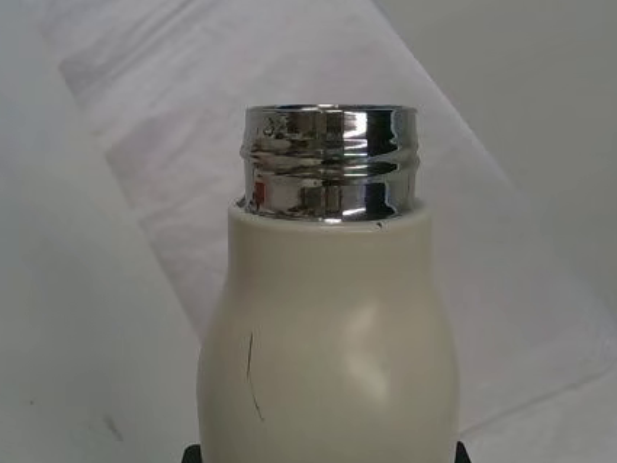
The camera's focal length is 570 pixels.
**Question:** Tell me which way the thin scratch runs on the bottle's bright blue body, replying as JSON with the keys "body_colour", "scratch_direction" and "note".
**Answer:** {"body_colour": "cream", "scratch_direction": "roughly vertical", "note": "The bottle's body is cream, not bright blue."}

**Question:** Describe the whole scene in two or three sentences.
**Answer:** A cream-coloured bottle with a shiny metal threaded neck and no lid fills the lower middle of the view. Its painted body has a thin dark scratch and a small dark mark near the neck. Behind it is a pale, slightly wrinkled sheet on a light grey surface.

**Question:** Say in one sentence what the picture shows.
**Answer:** The picture shows a close view of an open cream-coloured bottle with a shiny metal neck, in front of a pale sheet and a light grey surface.

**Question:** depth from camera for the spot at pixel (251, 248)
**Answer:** around 12.8 cm

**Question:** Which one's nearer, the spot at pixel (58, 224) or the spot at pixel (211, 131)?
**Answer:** the spot at pixel (58, 224)

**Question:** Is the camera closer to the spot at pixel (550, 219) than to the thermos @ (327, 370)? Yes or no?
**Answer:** no

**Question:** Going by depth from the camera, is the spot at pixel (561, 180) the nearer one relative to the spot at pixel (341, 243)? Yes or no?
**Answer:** no

